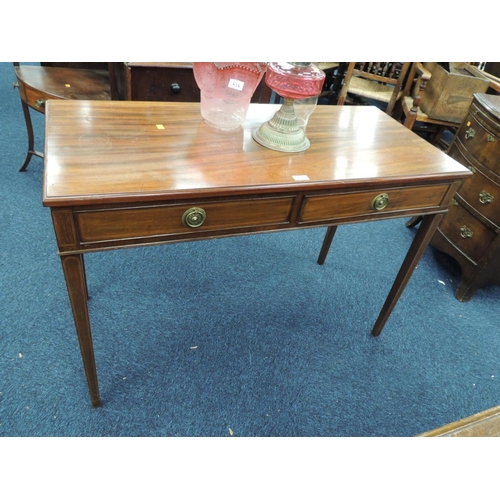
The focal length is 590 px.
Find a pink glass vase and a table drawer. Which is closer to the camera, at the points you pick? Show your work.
Pink glass vase: pixel (227, 91), depth ≈ 159.5 cm
Table drawer: pixel (181, 218), depth ≈ 141.2 cm
Depths: 141.2 < 159.5
Closer: table drawer
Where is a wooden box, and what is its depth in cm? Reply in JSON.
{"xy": [451, 91], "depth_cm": 281.6}
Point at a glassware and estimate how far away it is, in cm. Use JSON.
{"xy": [287, 116], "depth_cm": 158.9}
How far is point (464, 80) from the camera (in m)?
2.74
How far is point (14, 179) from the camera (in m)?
2.65
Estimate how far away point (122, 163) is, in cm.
141.2
